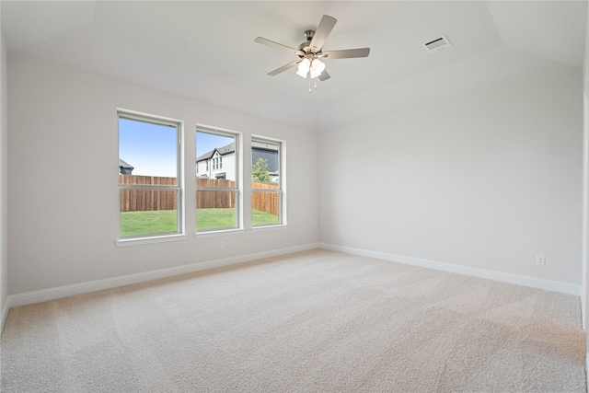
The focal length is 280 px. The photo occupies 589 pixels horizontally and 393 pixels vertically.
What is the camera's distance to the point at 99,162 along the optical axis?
3410mm

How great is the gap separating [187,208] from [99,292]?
4.91 ft

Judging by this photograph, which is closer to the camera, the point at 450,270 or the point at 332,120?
the point at 450,270

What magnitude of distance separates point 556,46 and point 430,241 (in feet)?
9.29

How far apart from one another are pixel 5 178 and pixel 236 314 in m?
2.68

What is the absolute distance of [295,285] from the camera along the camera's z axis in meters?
3.58

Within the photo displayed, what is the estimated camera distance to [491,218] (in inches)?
151

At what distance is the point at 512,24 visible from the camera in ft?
8.56

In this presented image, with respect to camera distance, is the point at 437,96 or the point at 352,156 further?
the point at 352,156

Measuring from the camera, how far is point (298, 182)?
19.1 feet

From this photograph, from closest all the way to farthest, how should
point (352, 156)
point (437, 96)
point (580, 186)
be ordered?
1. point (580, 186)
2. point (437, 96)
3. point (352, 156)

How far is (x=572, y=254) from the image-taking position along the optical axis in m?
3.27

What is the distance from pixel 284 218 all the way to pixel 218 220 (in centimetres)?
141

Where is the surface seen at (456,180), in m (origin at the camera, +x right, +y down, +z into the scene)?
(2.45, -0.24, 4.18)

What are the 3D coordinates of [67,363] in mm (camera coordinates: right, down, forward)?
(-1568, 1152, 1911)

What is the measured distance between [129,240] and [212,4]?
297 centimetres

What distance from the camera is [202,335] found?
2.31 meters

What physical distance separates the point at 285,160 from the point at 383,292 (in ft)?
10.5

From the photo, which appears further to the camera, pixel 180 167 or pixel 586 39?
pixel 180 167

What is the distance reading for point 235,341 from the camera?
2.21m

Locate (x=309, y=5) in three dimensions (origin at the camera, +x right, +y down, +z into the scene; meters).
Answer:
(0.14, -1.75, 2.53)

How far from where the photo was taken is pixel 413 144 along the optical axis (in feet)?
15.3

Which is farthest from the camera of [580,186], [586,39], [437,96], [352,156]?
[352,156]
